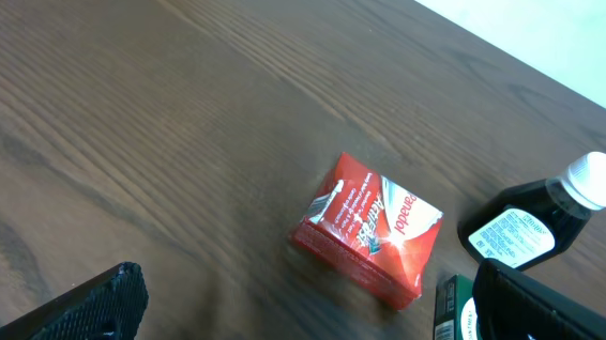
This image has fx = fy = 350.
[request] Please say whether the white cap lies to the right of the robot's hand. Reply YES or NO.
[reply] YES
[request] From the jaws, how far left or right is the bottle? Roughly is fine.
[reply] 6in right
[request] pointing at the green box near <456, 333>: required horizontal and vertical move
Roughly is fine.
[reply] 4in right, then 4in down
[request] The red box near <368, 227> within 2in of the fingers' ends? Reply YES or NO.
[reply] NO
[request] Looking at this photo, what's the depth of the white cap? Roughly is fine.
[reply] 8in
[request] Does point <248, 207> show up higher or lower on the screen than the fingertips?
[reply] higher
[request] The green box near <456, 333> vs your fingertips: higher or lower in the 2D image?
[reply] lower
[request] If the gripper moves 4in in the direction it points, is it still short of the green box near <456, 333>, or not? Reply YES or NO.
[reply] NO
